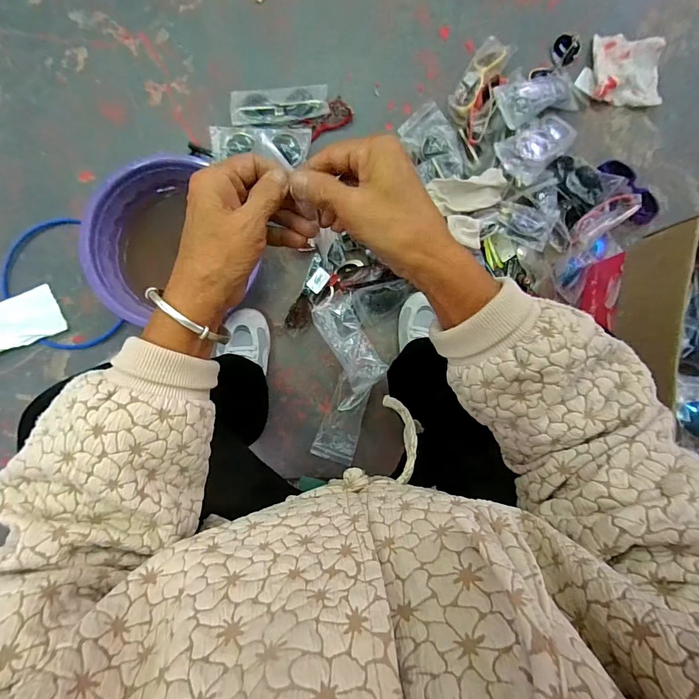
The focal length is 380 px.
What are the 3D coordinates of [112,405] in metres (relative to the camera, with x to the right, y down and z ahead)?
(-0.141, 0.033, 0.228)

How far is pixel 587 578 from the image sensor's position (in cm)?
17.0

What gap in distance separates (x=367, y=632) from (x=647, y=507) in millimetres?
160

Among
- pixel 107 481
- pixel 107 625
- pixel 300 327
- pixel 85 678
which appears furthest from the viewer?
pixel 300 327

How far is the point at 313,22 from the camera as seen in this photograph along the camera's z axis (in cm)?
76.9

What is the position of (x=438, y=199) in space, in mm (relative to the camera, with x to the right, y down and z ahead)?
(159, -267, 683)

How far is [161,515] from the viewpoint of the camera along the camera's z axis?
246mm

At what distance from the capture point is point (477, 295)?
0.242 m

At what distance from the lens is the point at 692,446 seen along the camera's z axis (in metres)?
0.608

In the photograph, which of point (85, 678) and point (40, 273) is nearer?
point (85, 678)

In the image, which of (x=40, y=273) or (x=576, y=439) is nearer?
(x=576, y=439)

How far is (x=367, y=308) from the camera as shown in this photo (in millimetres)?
739

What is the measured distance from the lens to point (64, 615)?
19.4 centimetres

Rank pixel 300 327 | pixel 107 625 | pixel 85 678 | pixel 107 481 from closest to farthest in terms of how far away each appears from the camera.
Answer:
1. pixel 85 678
2. pixel 107 625
3. pixel 107 481
4. pixel 300 327

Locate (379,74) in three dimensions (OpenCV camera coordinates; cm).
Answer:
(6.0, -54.7, 76.5)

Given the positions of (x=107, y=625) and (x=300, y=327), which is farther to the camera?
(x=300, y=327)

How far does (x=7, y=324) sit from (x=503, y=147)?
3.278 feet

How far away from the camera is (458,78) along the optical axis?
76.0cm

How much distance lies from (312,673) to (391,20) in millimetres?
994

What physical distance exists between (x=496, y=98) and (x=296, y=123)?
0.387m

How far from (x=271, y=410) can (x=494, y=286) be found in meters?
0.586

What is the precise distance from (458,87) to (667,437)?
30.12 inches

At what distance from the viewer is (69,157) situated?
0.786 meters
